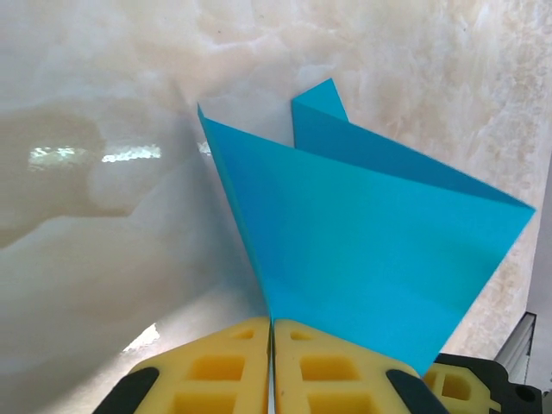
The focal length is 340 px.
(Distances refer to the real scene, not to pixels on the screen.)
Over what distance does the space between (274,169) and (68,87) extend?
50 millimetres

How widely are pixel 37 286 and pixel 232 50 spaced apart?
0.08 metres

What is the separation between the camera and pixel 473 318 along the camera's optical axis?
0.32m

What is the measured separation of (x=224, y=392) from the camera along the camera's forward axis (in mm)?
58

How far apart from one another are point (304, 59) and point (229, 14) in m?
0.03

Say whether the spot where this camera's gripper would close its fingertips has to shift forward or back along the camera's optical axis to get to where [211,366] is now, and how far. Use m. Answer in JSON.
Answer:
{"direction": "back", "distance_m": 0.022}

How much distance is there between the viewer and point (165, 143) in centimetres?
9.0

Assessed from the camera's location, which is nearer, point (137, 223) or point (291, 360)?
point (291, 360)

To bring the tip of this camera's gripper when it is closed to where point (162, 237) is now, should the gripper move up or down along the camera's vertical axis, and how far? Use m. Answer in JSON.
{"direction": "up", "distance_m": 0.027}

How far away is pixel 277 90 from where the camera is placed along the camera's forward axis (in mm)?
113

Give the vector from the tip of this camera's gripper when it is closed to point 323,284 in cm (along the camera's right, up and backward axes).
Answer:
(1.4, 1.3, -0.2)

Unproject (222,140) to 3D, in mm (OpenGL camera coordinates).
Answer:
(-13, 19, -91)

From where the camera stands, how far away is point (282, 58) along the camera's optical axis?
112 mm

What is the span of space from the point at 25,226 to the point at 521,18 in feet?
1.22

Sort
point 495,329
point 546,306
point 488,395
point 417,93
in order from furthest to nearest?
point 546,306, point 495,329, point 417,93, point 488,395

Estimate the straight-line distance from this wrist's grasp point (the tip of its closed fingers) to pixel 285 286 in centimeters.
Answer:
1.3

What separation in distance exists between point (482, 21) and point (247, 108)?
213mm

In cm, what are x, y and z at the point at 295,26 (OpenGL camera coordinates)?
(0.8, 6.2, -11.4)

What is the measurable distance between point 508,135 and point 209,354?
1.128 feet

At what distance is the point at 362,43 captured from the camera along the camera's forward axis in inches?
5.54

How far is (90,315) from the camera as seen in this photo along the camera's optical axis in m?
0.08

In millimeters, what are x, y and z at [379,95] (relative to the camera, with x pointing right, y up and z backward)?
(50, 53, -155)

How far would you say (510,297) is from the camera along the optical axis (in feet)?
1.40

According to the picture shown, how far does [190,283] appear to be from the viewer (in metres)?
0.10

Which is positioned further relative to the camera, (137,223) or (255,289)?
(255,289)

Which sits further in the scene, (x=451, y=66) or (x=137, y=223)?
(x=451, y=66)

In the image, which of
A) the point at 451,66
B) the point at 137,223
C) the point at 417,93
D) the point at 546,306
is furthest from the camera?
the point at 546,306
